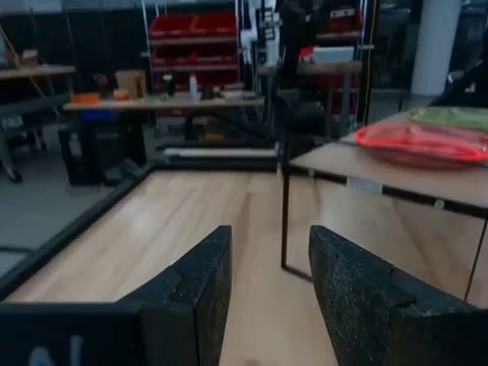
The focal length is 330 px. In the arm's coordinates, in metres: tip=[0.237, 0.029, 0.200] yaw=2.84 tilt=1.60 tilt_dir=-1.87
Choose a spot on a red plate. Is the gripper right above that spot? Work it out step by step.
Red plate: at (450, 143)
Going straight down, the gripper lands: below the picture
Offset right in the picture ≈ 0.239 m
Offset up in the picture ≈ 0.301 m
Picture right, in the arm's axes = (cos(yaw), sin(yaw)) = (cos(2.84), sin(2.84)) = (-0.955, 0.297)
Picture up, in the arm's axes = (-sin(yaw), cos(yaw)) = (-0.297, -0.955)
Move = offset right × picture right + offset up × picture up = 0.239 × (-0.955, 0.297) + 0.301 × (-0.297, -0.955) = (-0.318, -0.216) m
Target = tip + move = (0.237, 0.029) + (-0.318, -0.216) = (-0.081, -0.187) m
Length of the move = √((-0.318)² + (-0.216)²) = 0.384 m
Lined up (within 0.02 m)? 0.384 ≥ 0.02, so no
